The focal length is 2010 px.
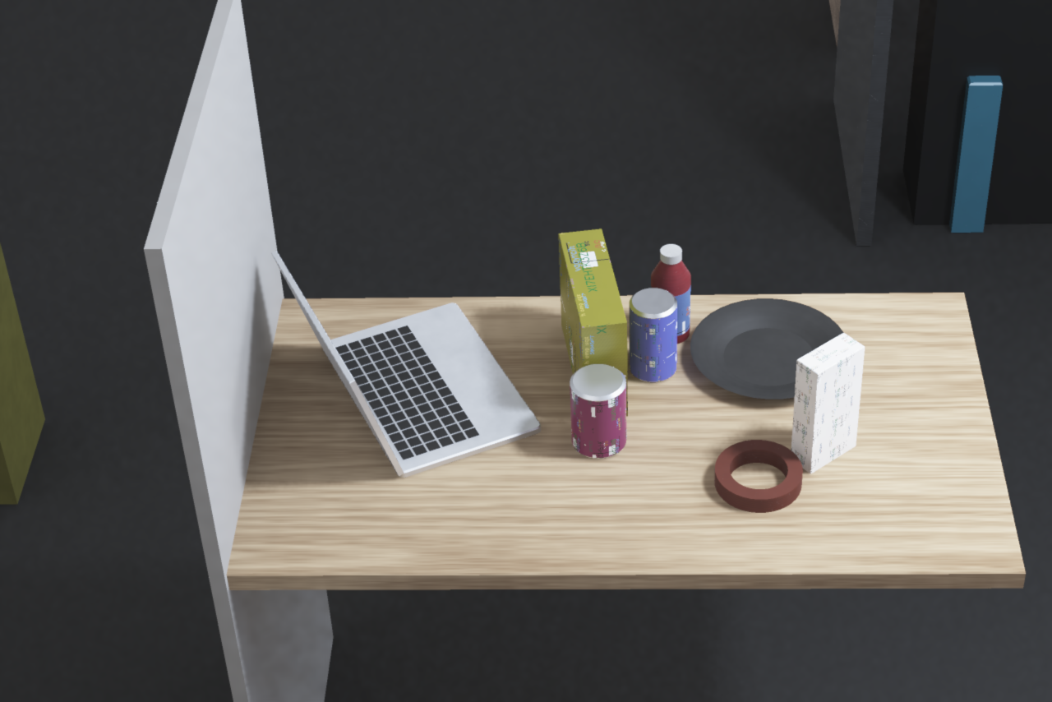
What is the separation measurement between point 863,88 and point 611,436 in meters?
1.704

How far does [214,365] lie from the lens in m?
2.481

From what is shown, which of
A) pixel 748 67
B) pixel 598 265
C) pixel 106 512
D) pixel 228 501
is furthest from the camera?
pixel 748 67

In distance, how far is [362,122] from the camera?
15.446 ft

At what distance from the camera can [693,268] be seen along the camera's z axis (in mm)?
4229

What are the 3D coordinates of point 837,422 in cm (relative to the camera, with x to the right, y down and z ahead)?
(40.6, 9.4, 262.1)

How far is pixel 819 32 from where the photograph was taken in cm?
494.4

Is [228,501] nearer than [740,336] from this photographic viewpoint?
Yes

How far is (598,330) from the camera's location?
8.663 feet

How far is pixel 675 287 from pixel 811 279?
144.6cm

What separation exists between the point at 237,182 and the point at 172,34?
2.533 m

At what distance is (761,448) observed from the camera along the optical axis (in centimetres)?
265.0

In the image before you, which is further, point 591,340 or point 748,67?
point 748,67

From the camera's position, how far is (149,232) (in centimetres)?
222.5

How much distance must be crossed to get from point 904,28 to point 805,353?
2.324m

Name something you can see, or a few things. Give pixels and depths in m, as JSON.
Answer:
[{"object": "can", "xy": [652, 334], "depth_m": 2.738}, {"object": "box", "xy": [591, 303], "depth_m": 2.671}]

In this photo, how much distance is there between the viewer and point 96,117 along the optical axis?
187.80 inches

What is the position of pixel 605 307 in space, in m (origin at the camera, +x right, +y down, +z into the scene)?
(0.105, -0.058, 2.665)
